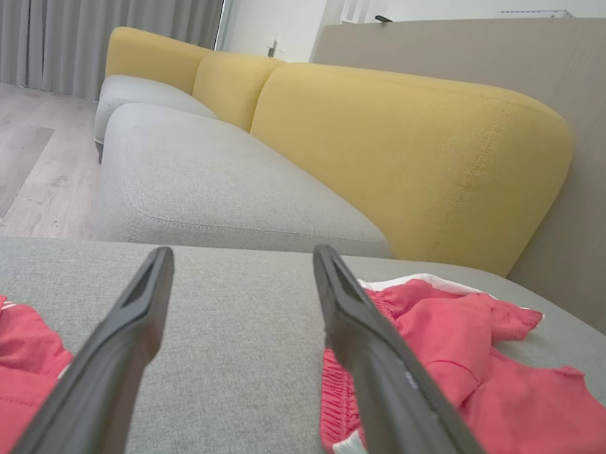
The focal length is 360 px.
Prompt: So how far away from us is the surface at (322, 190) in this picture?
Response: 90 cm.

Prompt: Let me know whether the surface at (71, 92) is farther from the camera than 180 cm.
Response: Yes.

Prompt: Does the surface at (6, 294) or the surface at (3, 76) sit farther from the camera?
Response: The surface at (3, 76).

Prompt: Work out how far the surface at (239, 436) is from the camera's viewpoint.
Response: 19 cm.

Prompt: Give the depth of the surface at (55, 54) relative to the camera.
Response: 267 cm.

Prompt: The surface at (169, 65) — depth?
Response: 241 cm.

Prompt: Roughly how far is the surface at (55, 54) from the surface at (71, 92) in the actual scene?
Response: 33 cm.

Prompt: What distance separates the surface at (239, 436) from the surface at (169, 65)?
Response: 271 cm.

